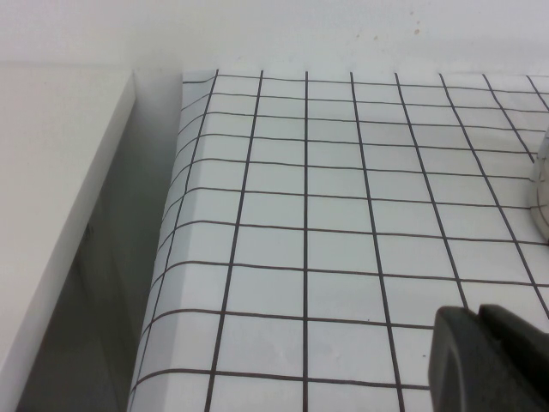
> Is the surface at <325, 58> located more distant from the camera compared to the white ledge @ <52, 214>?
yep
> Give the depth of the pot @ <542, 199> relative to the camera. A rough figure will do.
roughly 35 cm
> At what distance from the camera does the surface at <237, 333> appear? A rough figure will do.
roughly 28 cm
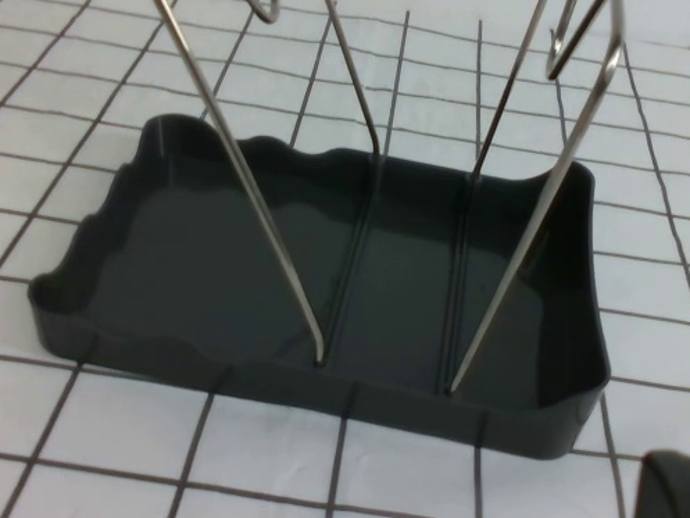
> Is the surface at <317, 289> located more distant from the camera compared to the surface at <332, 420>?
yep
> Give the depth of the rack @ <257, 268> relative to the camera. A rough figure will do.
roughly 38 cm
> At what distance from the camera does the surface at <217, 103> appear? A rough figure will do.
roughly 47 cm
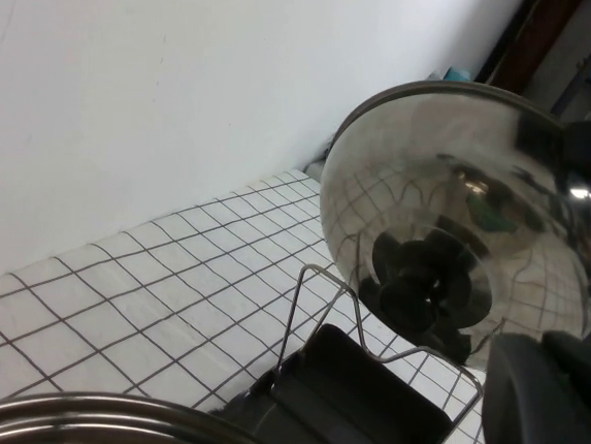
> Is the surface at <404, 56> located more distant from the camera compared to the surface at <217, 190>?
yep
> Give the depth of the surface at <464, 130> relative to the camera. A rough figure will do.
roughly 35 cm
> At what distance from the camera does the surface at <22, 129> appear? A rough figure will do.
roughly 44 cm
